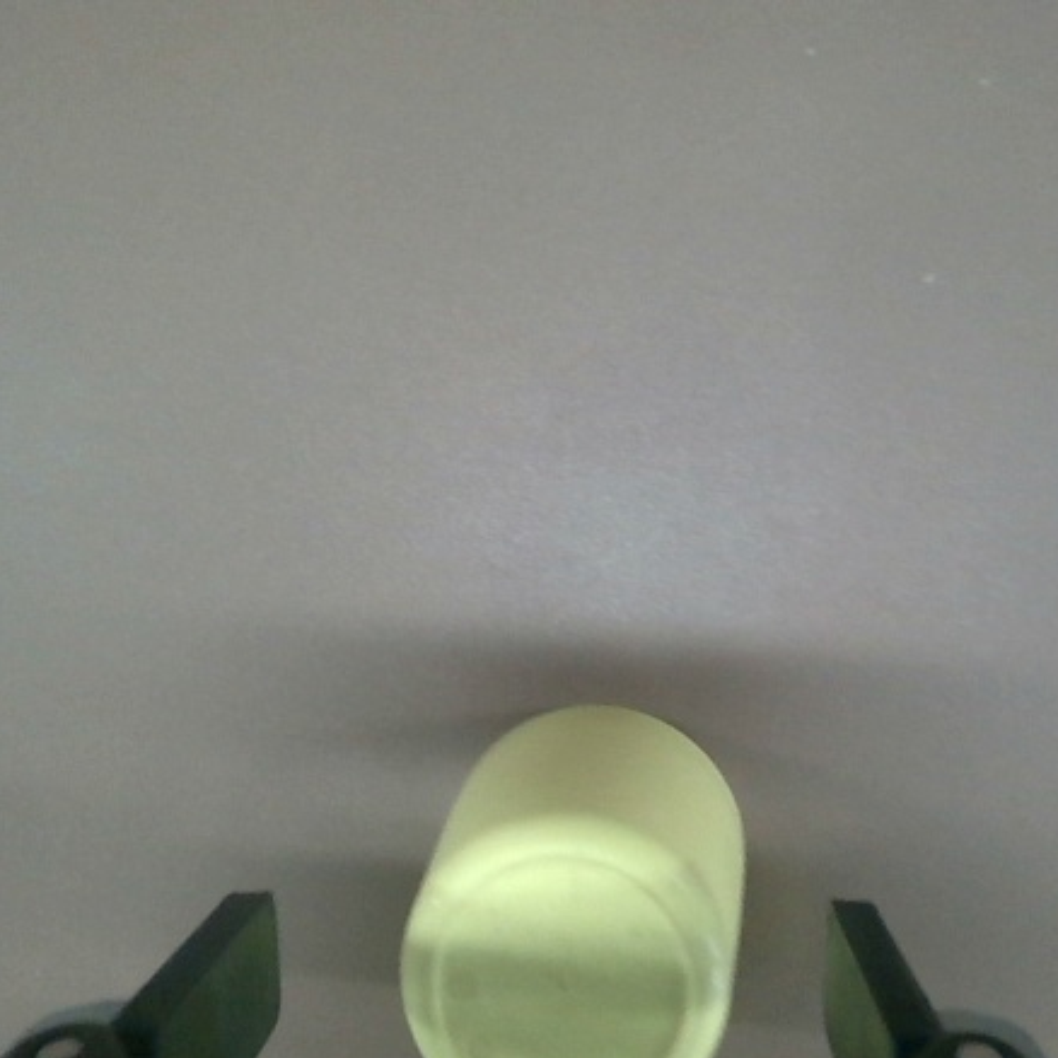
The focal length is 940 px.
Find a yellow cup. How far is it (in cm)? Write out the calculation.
Location: (571, 943)
Edge pixels: (418, 896), (735, 949)
Size in the image = √((735 − 418)² + (949 − 896)²) = 321 px
Real size ≈ 5.6 cm
Distance from the camera = focal length × real size ÷ size in the image = 940 × 5.6 ÷ 321 = 16.4 cm
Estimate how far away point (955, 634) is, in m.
0.24
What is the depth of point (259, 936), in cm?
14.4
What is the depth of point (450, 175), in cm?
24.3
